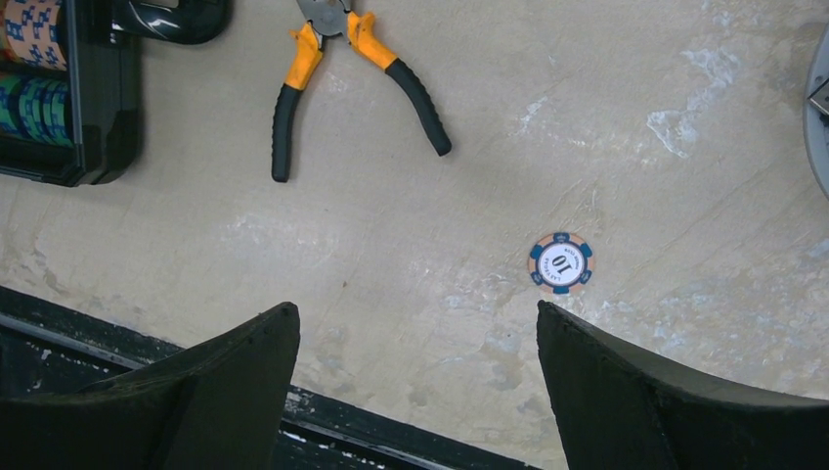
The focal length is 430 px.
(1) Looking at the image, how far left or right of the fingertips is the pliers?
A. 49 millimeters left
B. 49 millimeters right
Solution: A. 49 millimeters left
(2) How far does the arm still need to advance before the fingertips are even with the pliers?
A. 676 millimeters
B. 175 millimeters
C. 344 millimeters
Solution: B. 175 millimeters
